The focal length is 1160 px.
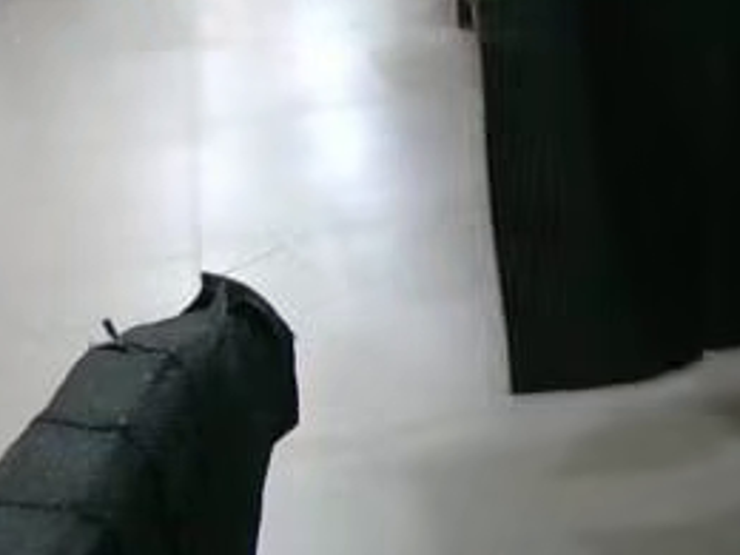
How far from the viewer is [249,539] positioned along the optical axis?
0.098 m

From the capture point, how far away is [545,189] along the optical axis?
38.21 inches

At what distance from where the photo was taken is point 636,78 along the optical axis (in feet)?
2.960

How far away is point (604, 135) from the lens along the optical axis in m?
0.936

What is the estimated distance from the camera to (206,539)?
89 millimetres
